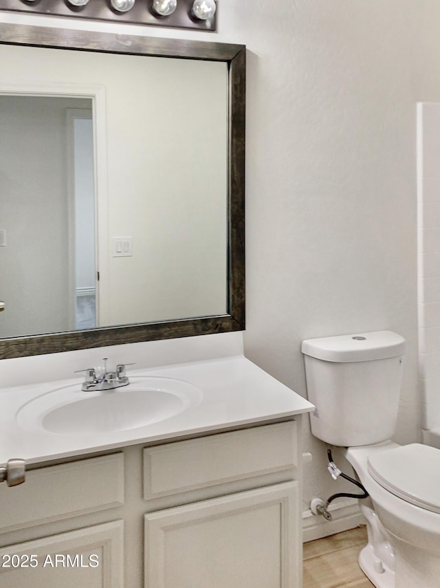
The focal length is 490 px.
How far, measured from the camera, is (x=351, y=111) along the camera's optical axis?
191cm

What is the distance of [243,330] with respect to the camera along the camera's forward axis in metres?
1.80

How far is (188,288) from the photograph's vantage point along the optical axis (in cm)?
172

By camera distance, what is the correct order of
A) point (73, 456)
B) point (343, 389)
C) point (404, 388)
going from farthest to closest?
point (404, 388) → point (343, 389) → point (73, 456)

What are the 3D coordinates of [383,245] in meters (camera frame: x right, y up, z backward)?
(0.68, 0.20, -2.02)

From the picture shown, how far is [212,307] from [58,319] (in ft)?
1.72

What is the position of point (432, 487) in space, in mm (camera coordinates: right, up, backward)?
(636, -577, -1466)

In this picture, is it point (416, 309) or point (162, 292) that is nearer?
point (162, 292)

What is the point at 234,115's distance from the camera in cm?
170

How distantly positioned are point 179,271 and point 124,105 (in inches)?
22.5

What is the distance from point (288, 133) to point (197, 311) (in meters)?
0.74

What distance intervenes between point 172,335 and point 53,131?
0.76 metres

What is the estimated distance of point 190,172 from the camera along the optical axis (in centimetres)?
169

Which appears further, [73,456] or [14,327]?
[14,327]

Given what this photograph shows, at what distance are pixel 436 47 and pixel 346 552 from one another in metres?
2.07

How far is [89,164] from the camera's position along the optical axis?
1.56 m

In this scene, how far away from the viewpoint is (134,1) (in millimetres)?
1550

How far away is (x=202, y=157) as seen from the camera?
66.9 inches

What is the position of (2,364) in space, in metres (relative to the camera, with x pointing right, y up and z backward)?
(-0.66, -0.21, -1.50)

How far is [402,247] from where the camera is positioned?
206cm

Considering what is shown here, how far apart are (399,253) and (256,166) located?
0.74 metres

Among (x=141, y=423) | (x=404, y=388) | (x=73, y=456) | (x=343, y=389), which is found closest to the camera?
(x=73, y=456)

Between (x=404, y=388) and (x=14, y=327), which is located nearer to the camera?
(x=14, y=327)
